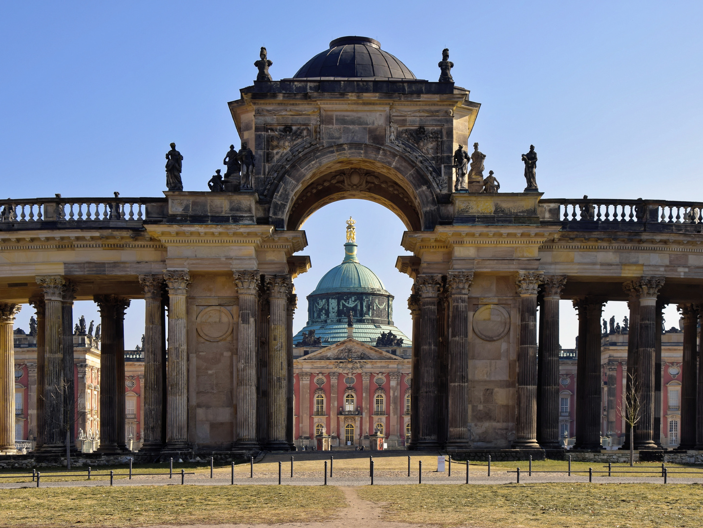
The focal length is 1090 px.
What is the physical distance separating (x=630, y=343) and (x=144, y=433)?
2580 centimetres

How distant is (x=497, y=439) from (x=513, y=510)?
22195 millimetres

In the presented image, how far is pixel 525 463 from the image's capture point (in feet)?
166

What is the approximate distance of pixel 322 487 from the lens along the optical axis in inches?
1581

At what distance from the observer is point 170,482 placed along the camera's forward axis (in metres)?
42.6

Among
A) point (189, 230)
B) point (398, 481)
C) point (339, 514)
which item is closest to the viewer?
point (339, 514)

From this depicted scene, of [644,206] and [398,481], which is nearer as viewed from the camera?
[398,481]

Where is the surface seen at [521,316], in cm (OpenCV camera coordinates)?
(856, 262, 5482)

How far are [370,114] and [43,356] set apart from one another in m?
22.9

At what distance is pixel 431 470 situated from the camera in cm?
4708

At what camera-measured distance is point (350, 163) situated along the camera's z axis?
57031mm

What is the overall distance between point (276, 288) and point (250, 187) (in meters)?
5.32

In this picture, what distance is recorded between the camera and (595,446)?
60211mm

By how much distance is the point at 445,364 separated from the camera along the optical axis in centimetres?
5705

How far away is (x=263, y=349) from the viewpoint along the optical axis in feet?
186

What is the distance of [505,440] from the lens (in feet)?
180

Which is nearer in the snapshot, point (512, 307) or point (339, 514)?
point (339, 514)

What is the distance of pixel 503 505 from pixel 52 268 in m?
30.1

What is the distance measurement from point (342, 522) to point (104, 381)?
33637 millimetres

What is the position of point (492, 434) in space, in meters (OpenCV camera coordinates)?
(7.14, 8.59, 55.00)

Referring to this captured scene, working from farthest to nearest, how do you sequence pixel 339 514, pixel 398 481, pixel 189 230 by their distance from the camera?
pixel 189 230, pixel 398 481, pixel 339 514

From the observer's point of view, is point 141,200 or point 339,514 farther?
point 141,200

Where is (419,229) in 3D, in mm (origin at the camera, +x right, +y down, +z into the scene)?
(3840, -1956, 61860)
